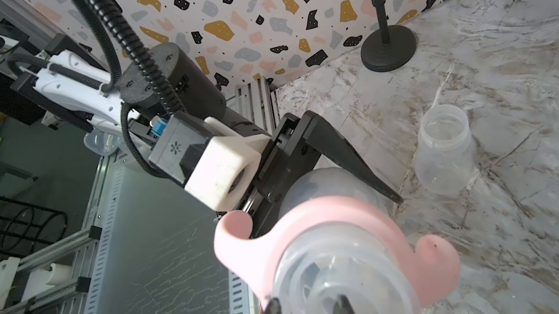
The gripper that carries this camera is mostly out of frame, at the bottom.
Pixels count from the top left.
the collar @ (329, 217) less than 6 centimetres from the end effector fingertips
yes
